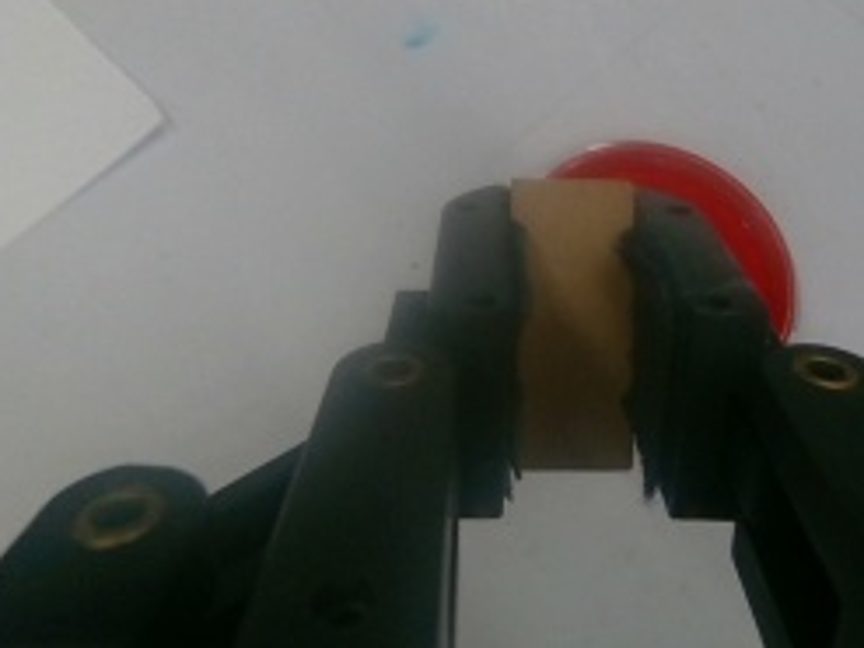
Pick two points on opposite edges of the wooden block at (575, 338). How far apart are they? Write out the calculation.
Actual size ≈ 3.8 cm
Endpoints: (575, 180), (575, 467)
Size in the image = 467 - 180 = 287 px
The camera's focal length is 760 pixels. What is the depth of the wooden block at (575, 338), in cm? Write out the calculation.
Distance = focal length * actual size / size in the image = 760 * 3.8 / 287 = 10.1 cm
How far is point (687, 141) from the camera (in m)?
0.230
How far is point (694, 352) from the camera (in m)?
0.078
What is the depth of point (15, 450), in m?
0.177
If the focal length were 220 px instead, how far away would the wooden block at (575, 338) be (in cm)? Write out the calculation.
Distance = focal length * actual size / size in the image = 220 * 3.8 / 287 = 2.9 cm
